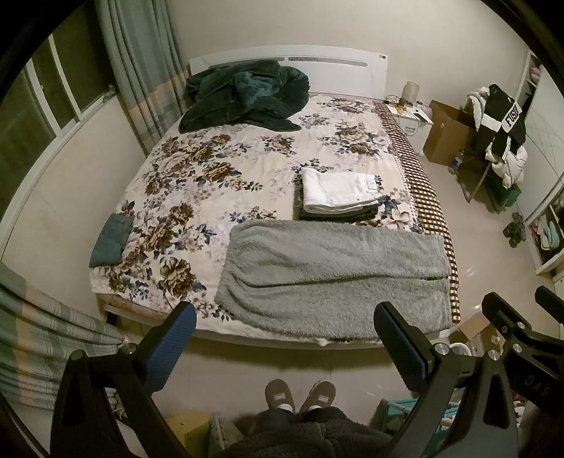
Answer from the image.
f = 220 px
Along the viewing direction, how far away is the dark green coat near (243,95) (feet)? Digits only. 4.8
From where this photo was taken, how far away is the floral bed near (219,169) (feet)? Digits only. 4.4
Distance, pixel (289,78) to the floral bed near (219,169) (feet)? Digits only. 4.4
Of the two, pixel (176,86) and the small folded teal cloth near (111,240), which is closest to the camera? small folded teal cloth near (111,240)
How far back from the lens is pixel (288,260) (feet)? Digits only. 3.2
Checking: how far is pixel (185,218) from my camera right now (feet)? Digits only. 3.7
